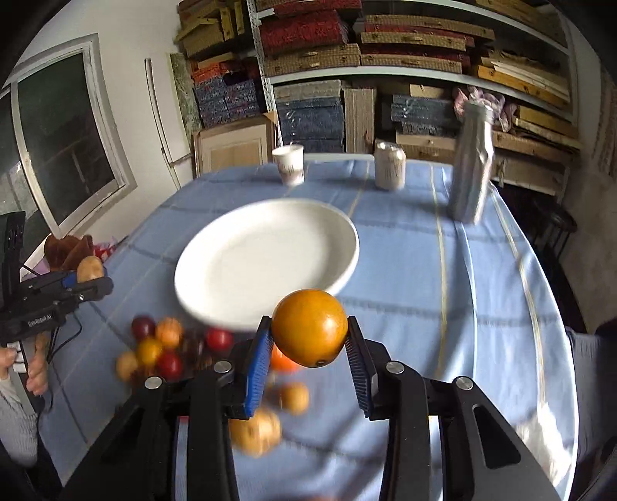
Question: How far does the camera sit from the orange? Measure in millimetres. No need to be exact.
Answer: 105 mm

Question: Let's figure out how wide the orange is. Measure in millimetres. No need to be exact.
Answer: 38 mm

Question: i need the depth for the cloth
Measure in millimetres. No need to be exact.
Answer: 296 mm

